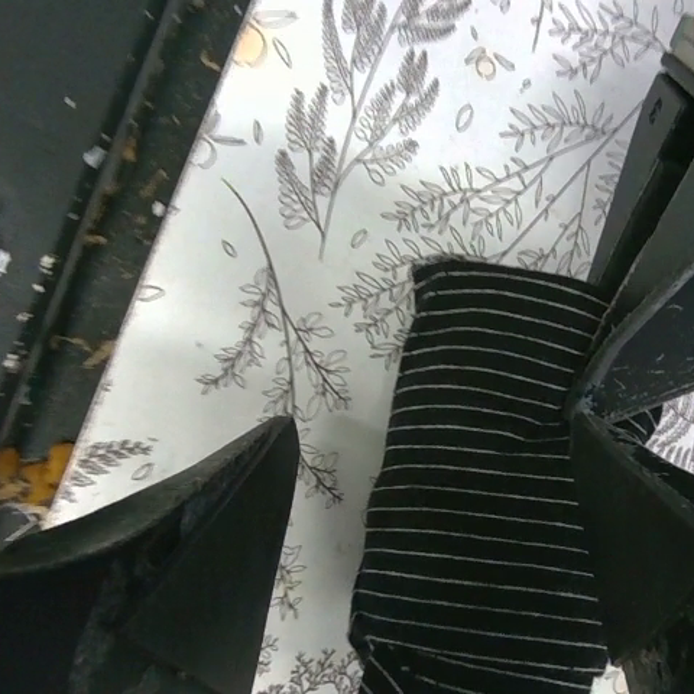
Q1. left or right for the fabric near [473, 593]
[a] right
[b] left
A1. a

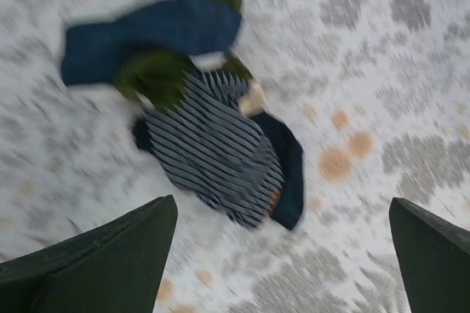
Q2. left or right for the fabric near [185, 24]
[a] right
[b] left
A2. b

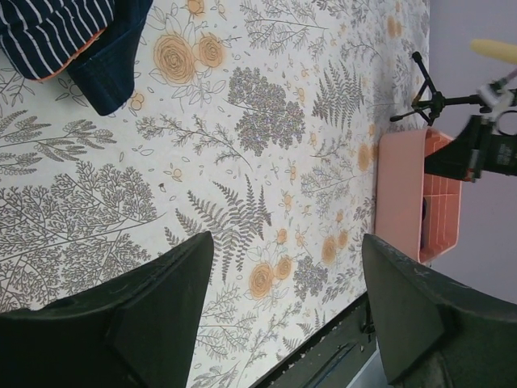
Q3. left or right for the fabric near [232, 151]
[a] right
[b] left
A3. b

